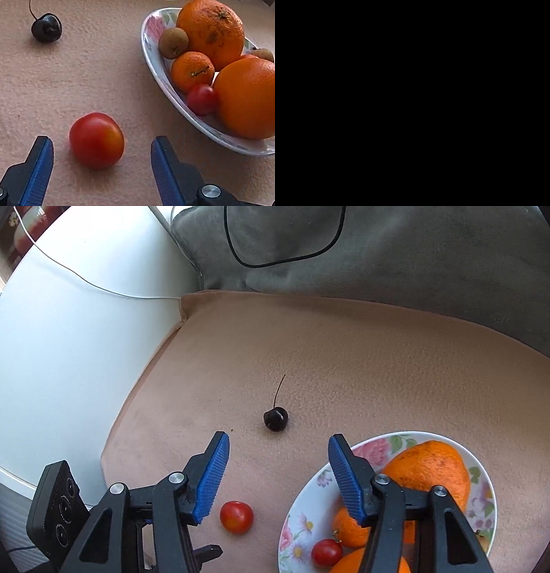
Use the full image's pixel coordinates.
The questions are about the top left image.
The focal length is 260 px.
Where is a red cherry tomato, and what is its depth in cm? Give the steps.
Position in the image: (97, 140)
Endpoints: (83, 115), (109, 167)
Size in the image = √((109 − 83)² + (167 − 115)²) = 58 px
Real size ≈ 3.4 cm
Distance = focal length × real size / size in the image = 260 × 3.4 / 58 = 15.2 cm
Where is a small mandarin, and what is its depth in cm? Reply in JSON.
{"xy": [192, 72], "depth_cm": 19.9}
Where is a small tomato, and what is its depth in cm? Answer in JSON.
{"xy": [202, 99], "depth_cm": 18.4}
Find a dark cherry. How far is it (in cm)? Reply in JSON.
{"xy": [47, 27], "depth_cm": 20.4}
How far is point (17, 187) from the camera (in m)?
0.079
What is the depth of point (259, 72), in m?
0.169
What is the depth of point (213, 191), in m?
0.074
